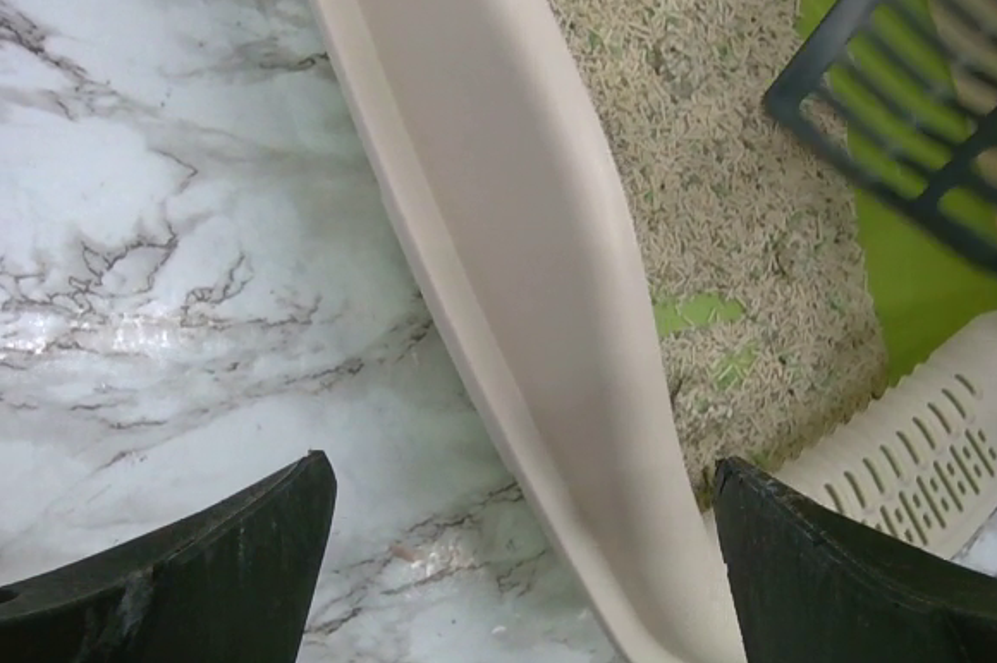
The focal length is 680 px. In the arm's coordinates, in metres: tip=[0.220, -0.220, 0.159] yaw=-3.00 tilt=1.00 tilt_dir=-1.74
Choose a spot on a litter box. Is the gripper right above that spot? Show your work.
Litter box: pixel (470, 102)
Where the gripper would land: (385, 453)
Error right in the picture ≈ -0.003 m
Error up in the picture ≈ 0.096 m
Picture right, in the arm's axes = (cos(yaw), sin(yaw)) = (cos(-3.00), sin(-3.00)) = (-0.990, -0.141)
Picture up, in the arm's axes = (-sin(yaw), cos(yaw)) = (0.141, -0.990)
Move = error right * picture right + error up * picture up = -0.003 * (-0.990, -0.141) + 0.096 * (0.141, -0.990) = (0.017, -0.095) m
New position = tip + move = (0.220, -0.220) + (0.017, -0.095) = (0.237, -0.315) m
Distance to move = sqrt(0.017^2 + (-0.095)^2) = 0.097 m
Lined up (within 0.02 m)? 0.097 >= 0.02, so no
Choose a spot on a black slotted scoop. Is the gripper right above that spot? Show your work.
Black slotted scoop: pixel (935, 81)
Where the gripper would land: (385, 453)
Error right in the picture ≈ 0.142 m
Error up in the picture ≈ 0.119 m
Picture right, in the arm's axes = (cos(yaw), sin(yaw)) = (cos(-3.00), sin(-3.00)) = (-0.990, -0.141)
Picture up, in the arm's axes = (-sin(yaw), cos(yaw)) = (0.141, -0.990)
Move = error right * picture right + error up * picture up = 0.142 * (-0.990, -0.141) + 0.119 * (0.141, -0.990) = (-0.124, -0.138) m
New position = tip + move = (0.220, -0.220) + (-0.124, -0.138) = (0.096, -0.358) m
Distance to move = sqrt((-0.124)^2 + (-0.138)^2) = 0.186 m
Lined up (within 0.02 m)? 0.186 >= 0.02, so no
